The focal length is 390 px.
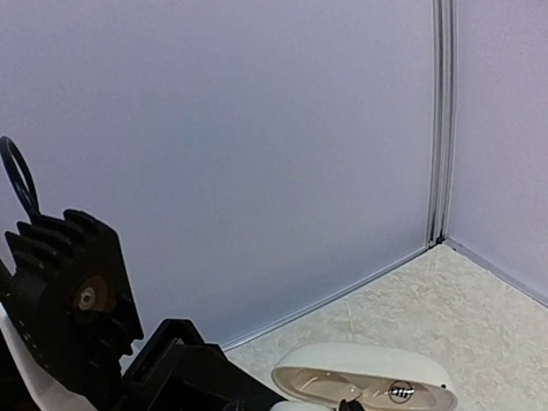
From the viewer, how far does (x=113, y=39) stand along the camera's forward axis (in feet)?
1.308

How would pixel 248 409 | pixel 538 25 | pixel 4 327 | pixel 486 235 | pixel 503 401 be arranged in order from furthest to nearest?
1. pixel 486 235
2. pixel 538 25
3. pixel 503 401
4. pixel 248 409
5. pixel 4 327

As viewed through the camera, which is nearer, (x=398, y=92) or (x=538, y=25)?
(x=538, y=25)

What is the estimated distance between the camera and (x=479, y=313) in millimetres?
569

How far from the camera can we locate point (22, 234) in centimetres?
9.3

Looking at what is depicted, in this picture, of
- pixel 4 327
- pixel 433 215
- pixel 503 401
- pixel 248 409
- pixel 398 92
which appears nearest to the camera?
pixel 4 327

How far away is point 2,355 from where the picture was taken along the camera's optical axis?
14.8 centimetres

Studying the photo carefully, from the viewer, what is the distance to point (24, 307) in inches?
3.19

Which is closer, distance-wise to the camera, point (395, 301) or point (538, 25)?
point (538, 25)

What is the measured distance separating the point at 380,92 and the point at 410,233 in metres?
0.313

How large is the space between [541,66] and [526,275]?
1.223 feet

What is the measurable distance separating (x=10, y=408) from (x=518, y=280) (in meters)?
0.754

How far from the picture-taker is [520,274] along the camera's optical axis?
2.036ft

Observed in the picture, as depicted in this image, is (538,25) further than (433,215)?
No

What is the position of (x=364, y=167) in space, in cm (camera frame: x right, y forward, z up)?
(15.2, 64.8, 6.4)

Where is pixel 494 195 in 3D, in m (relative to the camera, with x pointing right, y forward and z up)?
(0.402, 0.641, 0.021)

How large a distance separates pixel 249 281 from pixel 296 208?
13.7cm

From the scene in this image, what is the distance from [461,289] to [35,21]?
74.6 cm

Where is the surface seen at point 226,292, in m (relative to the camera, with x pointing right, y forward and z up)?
(-0.075, 0.601, -0.136)

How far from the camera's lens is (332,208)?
0.646m

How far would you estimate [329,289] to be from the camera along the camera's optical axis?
0.715 meters

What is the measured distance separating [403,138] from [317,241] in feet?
0.790

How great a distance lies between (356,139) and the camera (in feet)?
2.033
